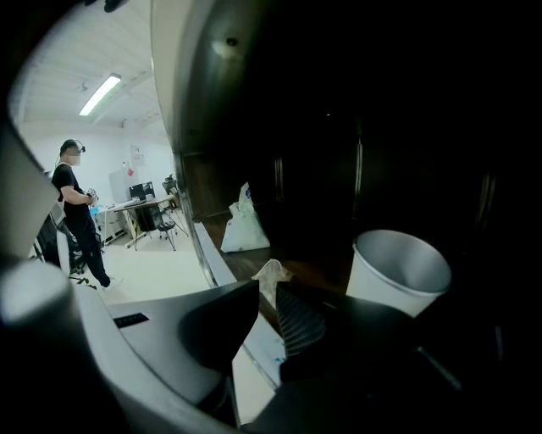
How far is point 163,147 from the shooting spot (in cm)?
265.6

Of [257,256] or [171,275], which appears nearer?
[257,256]

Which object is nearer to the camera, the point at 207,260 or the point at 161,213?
the point at 207,260

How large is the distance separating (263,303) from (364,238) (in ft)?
0.39

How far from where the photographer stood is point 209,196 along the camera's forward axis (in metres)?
0.42

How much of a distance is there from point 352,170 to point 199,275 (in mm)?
1458

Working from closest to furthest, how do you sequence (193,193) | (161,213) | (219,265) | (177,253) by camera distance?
(219,265), (193,193), (177,253), (161,213)

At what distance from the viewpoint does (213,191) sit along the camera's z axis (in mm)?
426

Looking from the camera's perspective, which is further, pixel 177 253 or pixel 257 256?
pixel 177 253

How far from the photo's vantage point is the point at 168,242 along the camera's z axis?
5.632 ft

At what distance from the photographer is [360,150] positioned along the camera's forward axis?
0.895 feet

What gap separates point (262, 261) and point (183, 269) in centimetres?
148.6

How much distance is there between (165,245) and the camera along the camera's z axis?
1653mm

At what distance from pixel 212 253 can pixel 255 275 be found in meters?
0.11

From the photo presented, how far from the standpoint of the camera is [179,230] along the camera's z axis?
209.7cm

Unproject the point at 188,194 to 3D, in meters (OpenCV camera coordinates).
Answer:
(-0.273, -0.073, 0.382)

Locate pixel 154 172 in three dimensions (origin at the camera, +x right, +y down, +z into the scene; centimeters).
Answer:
(-310.2, -118.0, 263.8)

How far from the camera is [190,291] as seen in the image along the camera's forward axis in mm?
955

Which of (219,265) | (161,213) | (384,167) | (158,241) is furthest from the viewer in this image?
(161,213)

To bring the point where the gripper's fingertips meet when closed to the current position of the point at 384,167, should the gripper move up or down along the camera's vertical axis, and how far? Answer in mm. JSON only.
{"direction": "up", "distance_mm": 171}

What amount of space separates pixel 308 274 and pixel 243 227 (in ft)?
0.41

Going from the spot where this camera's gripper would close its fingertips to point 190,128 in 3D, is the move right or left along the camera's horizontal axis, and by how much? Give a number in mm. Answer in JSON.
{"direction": "left", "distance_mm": 145}

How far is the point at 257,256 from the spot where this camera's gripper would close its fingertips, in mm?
100

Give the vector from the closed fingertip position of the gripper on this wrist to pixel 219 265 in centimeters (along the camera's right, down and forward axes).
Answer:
(-7.4, 2.6, 8.4)

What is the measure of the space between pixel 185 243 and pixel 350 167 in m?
2.13

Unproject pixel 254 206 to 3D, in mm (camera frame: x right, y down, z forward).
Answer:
(-64, -41, 515)

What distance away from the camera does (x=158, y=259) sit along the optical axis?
4.377ft
